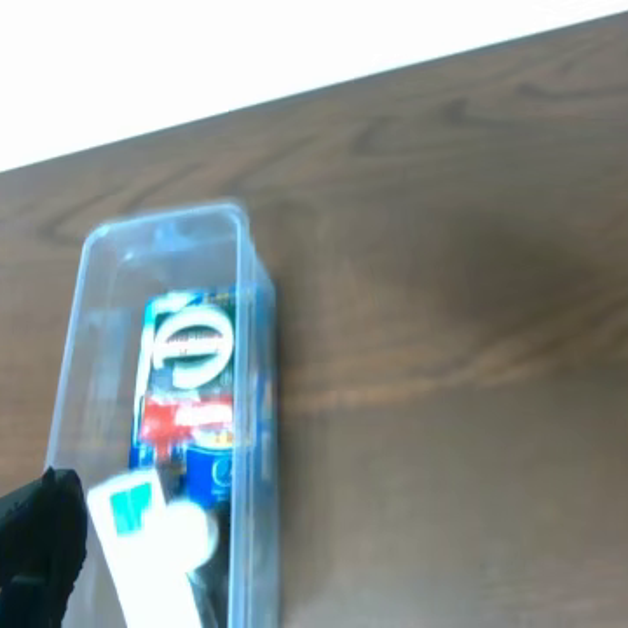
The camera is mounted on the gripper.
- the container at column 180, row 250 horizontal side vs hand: Left.
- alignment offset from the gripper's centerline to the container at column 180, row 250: Left: 15 cm / down: 7 cm.
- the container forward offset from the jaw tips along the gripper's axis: 36 cm.
